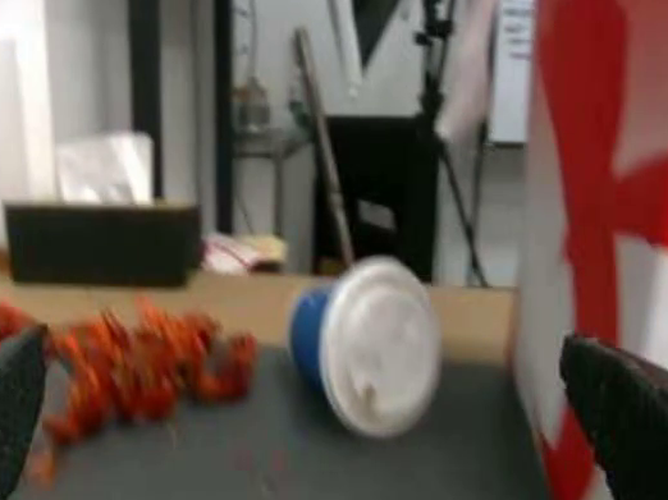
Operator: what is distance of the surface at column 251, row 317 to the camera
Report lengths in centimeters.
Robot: 67.2 cm
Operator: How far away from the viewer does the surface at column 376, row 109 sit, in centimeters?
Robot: 281.4 cm
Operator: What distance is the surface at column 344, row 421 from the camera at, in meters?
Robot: 0.426 m
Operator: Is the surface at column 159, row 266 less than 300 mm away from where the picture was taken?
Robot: No
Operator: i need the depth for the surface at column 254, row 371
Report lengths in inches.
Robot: 20.9 in
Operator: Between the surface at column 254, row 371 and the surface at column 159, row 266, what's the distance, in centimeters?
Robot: 26.2 cm
